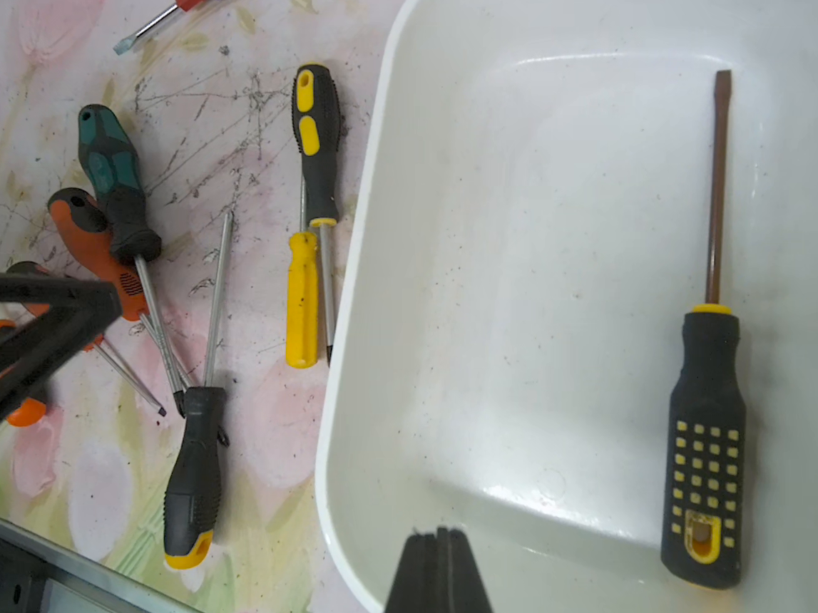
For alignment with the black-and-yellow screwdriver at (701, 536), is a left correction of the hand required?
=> no
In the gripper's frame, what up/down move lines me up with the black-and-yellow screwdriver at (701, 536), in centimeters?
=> Move 6.2 cm down.
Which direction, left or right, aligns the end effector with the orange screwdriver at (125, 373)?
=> Left.
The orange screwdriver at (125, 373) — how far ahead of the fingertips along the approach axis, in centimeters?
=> Approximately 18.9 cm.
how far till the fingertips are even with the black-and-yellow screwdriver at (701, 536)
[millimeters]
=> 53 mm in the pointing direction.
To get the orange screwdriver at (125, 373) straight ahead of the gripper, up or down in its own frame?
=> It's down.
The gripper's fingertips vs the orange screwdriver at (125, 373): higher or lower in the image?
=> The gripper's fingertips are lower in the image.
